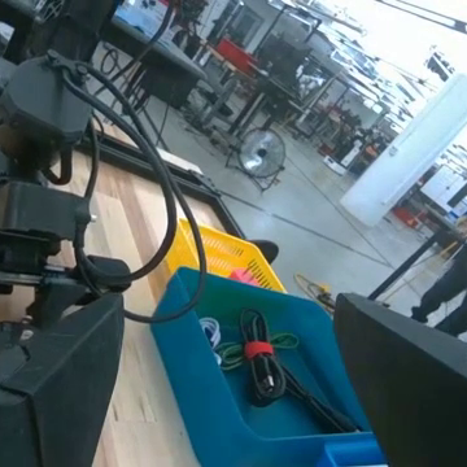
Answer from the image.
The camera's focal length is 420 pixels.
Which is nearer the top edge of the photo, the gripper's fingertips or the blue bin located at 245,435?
The gripper's fingertips
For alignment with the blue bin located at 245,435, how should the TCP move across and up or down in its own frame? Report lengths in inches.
1.2 inches to the right and 7.6 inches down
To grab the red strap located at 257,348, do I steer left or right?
Right
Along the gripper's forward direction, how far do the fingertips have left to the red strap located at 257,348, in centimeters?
About 29.0 centimeters
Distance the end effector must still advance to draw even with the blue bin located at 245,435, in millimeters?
About 145 millimeters
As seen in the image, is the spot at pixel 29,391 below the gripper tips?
Yes
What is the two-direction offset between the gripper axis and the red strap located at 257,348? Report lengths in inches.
2.4 inches to the right and 8.6 inches down
